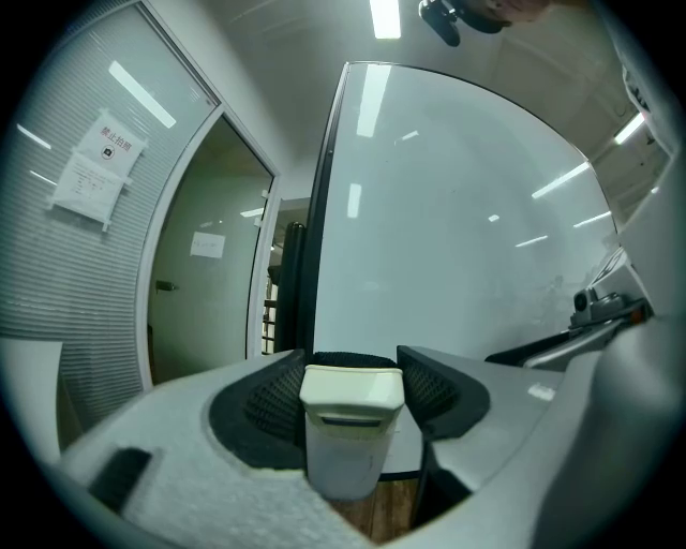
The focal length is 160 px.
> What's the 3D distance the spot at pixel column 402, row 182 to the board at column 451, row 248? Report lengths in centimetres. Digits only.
10.1
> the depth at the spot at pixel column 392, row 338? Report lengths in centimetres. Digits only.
15.7
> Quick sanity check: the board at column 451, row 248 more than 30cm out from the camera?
No.
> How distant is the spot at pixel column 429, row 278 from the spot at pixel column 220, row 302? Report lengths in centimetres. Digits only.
153.6
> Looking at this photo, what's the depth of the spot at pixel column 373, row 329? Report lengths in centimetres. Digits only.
16.0
